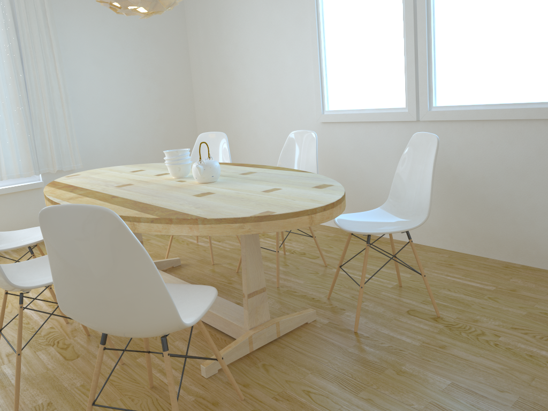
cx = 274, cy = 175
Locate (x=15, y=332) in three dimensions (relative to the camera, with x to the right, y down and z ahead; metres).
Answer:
(-1.39, 0.84, 2.55)

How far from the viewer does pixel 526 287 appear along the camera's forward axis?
261 centimetres

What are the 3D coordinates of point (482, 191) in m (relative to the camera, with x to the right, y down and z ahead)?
(1.34, 0.10, 3.03)

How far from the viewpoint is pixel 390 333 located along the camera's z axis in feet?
7.31

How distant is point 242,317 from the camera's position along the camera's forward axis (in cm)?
230

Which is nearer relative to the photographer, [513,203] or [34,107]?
[513,203]

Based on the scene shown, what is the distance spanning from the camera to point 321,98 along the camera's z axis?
3851 mm

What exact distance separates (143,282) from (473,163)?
241 cm

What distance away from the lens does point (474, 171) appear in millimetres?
3046

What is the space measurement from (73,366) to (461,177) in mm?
2505

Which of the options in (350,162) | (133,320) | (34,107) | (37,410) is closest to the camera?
(133,320)

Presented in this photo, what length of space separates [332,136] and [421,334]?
2001 mm

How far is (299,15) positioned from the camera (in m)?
3.93

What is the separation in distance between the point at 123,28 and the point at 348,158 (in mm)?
2629

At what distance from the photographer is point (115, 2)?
228cm

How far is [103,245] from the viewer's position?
1.28 m

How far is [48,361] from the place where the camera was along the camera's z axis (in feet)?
7.28

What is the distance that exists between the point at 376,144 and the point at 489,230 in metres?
1.00

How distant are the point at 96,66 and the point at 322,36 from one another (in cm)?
223

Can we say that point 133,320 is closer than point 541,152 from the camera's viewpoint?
Yes

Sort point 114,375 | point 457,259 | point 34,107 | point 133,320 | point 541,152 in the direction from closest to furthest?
point 133,320
point 114,375
point 541,152
point 457,259
point 34,107

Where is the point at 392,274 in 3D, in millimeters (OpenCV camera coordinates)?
(731, 611, 2933)

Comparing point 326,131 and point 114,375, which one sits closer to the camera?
point 114,375
